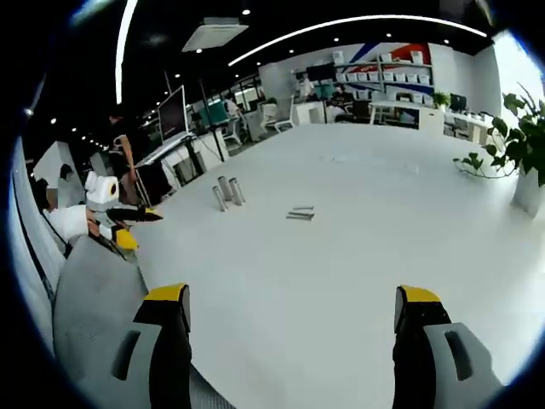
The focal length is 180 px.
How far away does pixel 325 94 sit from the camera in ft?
10.720

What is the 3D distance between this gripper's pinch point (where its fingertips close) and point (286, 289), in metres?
0.104

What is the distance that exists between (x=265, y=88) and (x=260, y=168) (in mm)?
5587

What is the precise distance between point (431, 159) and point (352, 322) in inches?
21.78

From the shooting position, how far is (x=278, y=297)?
0.212 metres

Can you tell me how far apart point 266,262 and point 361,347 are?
180 mm

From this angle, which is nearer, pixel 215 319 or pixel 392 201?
pixel 215 319

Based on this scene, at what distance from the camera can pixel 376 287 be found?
188 mm

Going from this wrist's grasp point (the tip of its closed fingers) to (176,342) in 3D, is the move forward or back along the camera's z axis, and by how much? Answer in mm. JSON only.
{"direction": "back", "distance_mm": 75}

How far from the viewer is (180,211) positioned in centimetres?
47.4

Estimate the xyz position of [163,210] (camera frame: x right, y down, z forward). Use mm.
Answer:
(-400, 6, 513)

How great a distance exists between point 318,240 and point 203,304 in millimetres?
202

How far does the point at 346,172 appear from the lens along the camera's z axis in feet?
1.467

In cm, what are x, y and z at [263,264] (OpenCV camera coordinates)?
(-2.9, 8.4, 26.3)

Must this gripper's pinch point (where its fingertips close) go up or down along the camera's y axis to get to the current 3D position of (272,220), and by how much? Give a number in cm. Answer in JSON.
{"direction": "up", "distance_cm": 4.0}

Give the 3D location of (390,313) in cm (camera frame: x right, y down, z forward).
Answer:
(12.3, 11.9, 15.5)

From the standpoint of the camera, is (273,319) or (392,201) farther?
(392,201)

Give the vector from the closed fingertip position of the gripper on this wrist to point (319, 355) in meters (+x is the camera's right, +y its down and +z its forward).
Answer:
(0.034, 0.091, 0.014)

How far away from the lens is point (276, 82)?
179.80 inches

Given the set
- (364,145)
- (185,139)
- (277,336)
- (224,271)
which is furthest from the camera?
(185,139)

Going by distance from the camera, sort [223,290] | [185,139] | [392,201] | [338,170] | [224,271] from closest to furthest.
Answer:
[223,290] < [224,271] < [392,201] < [338,170] < [185,139]

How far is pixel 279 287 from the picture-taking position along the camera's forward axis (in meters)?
0.224

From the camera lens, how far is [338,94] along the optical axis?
12.618 ft

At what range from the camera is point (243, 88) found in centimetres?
470.1

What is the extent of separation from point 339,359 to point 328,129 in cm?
100.6

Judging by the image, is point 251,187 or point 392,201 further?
point 251,187

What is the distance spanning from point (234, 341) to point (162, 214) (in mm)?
486
